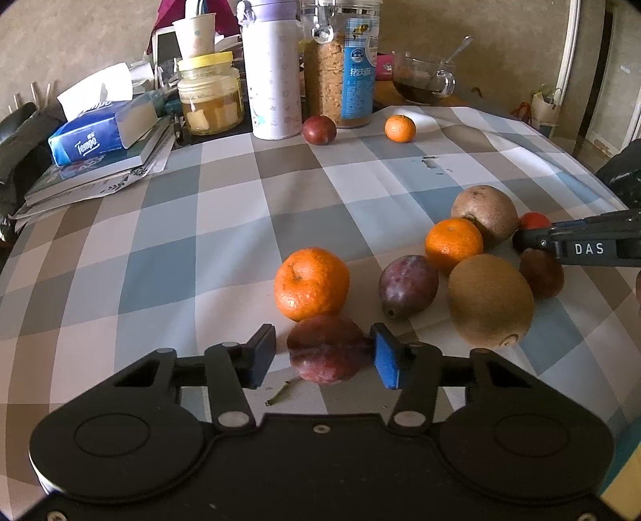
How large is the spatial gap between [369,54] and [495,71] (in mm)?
1824

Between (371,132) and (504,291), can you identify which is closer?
(504,291)

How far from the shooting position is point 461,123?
1.282ft

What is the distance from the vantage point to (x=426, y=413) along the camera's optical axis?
0.061 m

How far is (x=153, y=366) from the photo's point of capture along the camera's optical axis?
0.268 feet

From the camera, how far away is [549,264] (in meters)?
0.166

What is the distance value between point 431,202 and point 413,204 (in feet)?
0.063

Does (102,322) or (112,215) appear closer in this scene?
(102,322)

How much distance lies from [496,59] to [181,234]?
6.825 feet

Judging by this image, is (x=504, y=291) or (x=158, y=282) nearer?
(x=504, y=291)

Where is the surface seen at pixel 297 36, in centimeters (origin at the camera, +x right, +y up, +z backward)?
(-2.9, 25.5, -26.8)

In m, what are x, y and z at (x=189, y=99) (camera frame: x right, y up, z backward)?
(-0.177, 0.213, -0.325)

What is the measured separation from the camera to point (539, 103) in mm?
1554

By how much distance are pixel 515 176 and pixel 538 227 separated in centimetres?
14.4

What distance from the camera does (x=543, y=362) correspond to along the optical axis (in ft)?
0.491

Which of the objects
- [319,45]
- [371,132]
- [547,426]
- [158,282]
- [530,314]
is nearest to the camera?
[547,426]

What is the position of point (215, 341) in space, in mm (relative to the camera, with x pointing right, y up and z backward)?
(-65, -48, -167)

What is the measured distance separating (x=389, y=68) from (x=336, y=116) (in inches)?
11.10

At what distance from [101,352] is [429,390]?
200 millimetres

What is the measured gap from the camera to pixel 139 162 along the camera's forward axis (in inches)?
12.28

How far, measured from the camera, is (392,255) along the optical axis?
0.214 m

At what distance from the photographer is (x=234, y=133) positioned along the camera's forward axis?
36.4cm

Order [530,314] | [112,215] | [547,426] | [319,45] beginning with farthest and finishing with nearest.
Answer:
[319,45] > [112,215] > [530,314] > [547,426]
